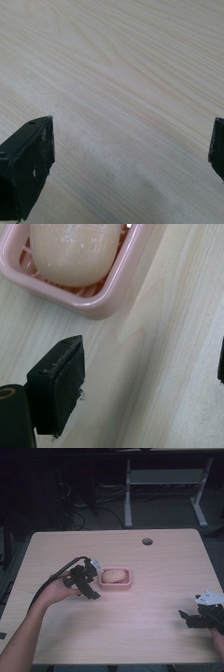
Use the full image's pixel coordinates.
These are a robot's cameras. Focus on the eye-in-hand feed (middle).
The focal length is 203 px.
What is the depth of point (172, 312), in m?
0.16
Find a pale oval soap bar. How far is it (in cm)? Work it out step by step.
Location: (74, 249)
Endpoints: (32, 255), (115, 255)
Size in pixels = 115 - 32 = 83 px
True size ≈ 5.2 cm
Distance = focal length × true size / size in pixels = 203 × 5.2 / 83 = 12.7 cm
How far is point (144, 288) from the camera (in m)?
0.16
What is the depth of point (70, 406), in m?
0.08
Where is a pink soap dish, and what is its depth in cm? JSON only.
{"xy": [95, 304], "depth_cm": 12.9}
